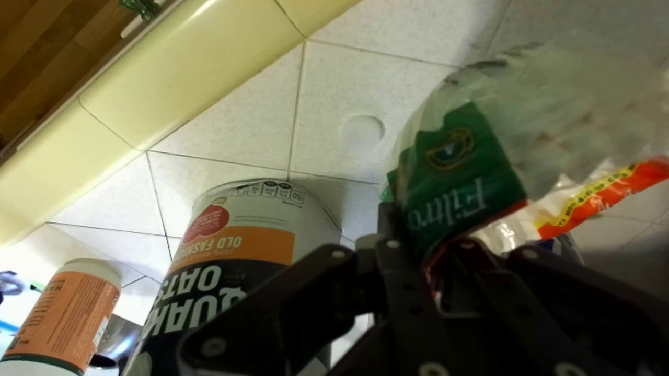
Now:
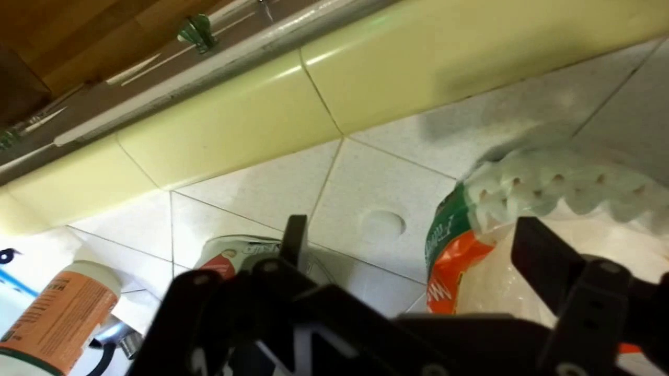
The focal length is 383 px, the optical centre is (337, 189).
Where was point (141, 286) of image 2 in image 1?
[141, 273]
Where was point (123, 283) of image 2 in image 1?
[121, 274]
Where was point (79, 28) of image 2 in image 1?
[16, 64]
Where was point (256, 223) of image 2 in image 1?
[239, 165]
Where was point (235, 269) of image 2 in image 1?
[230, 214]
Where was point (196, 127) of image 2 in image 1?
[156, 65]
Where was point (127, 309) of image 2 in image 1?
[129, 304]
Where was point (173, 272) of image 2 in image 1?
[169, 247]
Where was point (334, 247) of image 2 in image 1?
[322, 172]
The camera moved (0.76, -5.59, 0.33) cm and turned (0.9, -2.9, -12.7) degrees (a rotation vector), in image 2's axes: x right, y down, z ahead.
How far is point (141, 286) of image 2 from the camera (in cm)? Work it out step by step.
Same point in image 1: (141, 273)
Lens distortion: small
With the camera's turn undone = (141, 273) rotated by (-0.9, 2.9, 12.7) degrees = (150, 235)
Shift in y = 235 - 286 = -51 px
Pixels from centre = 235 - 189 = 46 px
Depth = (focal length * move down - pixels from centre * move ahead) / shift = (383 * (-5.59) - 46 * 0.33) / (-51) = (-2140.97 - 15.18) / (-51) = -2156.15 / (-51) = 42.3 cm
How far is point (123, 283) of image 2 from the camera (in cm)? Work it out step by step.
Same point in image 1: (121, 274)
Lens distortion: small
With the camera's turn undone = (121, 274) rotated by (-0.9, 2.9, 12.7) degrees = (132, 232)
Shift in y = 232 - 283 = -51 px
Pixels from centre = 232 - 189 = 43 px
Depth = (focal length * move down - pixels from centre * move ahead) / shift = (383 * (-5.59) - 43 * 0.33) / (-51) = (-2140.97 - 14.19) / (-51) = -2155.16 / (-51) = 42.3 cm
